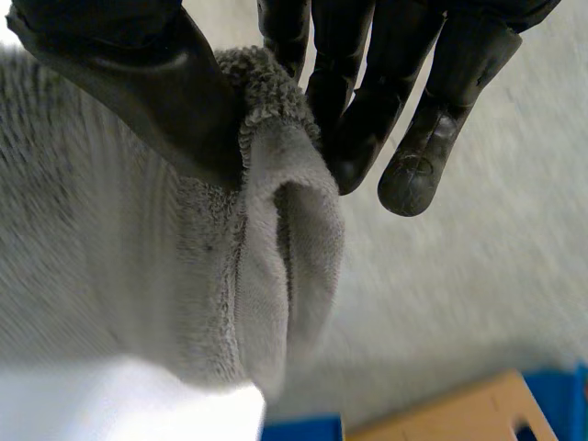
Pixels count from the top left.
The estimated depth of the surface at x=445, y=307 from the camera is 28.7 in.
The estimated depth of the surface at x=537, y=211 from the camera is 24.3 in.
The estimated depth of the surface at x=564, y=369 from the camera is 29.0 in.
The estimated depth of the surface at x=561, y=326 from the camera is 28.3 in.
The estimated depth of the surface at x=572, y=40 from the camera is 19.8 in.
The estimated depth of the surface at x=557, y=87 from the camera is 20.9 in.
